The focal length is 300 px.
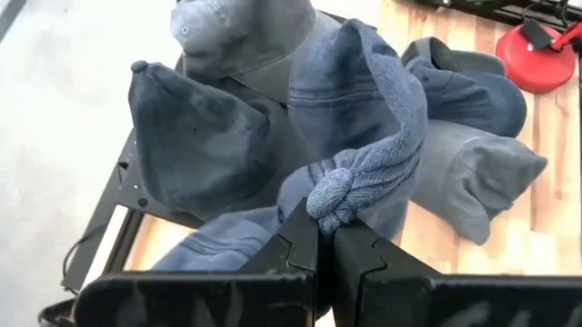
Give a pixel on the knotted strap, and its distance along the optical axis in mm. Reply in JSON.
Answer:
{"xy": [338, 193], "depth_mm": 87}

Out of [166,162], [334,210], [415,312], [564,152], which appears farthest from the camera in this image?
[564,152]

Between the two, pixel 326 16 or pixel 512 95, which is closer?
pixel 326 16

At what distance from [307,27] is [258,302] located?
1.058 ft

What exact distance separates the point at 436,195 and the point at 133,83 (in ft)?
1.466

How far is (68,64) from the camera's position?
1.381 m

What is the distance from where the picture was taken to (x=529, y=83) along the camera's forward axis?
0.563m

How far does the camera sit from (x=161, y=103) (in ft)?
0.810

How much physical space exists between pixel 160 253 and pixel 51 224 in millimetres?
1102

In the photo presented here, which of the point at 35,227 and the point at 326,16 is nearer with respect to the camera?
the point at 326,16

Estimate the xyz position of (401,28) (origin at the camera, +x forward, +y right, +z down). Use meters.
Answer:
(0.597, 0.221, -0.281)

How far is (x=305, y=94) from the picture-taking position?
151 millimetres

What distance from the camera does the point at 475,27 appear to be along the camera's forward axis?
2.011 ft

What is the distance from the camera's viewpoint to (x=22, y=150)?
49.83 inches

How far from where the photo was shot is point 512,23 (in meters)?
0.615

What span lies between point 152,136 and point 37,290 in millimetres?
1342

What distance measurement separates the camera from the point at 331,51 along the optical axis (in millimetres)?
137

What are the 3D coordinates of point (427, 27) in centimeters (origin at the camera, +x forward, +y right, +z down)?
(60.3, 27.9, -28.6)
